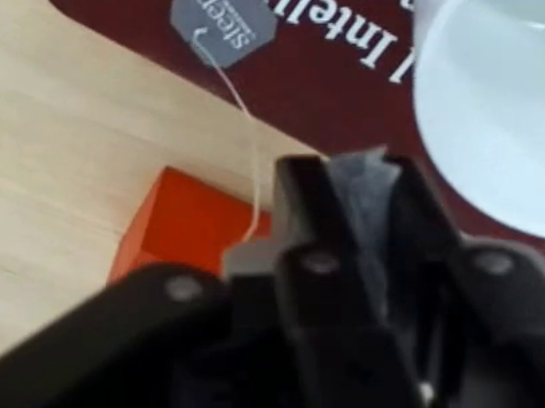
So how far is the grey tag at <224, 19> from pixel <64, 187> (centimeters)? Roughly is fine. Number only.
13
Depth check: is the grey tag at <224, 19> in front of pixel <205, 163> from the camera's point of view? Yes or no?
Yes
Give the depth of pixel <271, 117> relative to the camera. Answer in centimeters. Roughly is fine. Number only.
32
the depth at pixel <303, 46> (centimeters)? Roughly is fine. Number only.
30
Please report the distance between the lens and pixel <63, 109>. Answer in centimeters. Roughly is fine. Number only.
37
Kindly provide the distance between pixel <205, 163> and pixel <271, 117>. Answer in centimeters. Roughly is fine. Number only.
7
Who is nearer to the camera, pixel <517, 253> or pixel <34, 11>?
pixel <517, 253>
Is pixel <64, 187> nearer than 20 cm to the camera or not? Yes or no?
No
